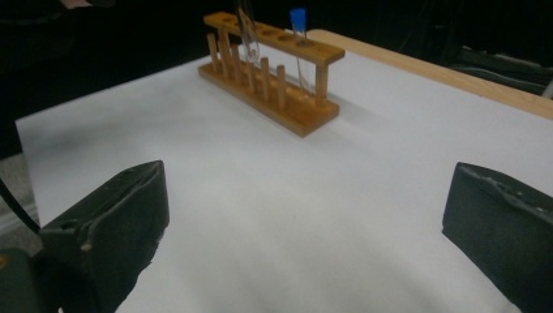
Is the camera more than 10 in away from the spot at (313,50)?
yes
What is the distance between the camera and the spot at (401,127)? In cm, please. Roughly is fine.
34 cm
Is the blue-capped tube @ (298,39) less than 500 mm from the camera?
yes
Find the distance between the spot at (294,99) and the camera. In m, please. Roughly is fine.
0.37 m
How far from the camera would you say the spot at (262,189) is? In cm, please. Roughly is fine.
28 cm
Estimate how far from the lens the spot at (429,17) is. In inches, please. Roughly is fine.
53 in
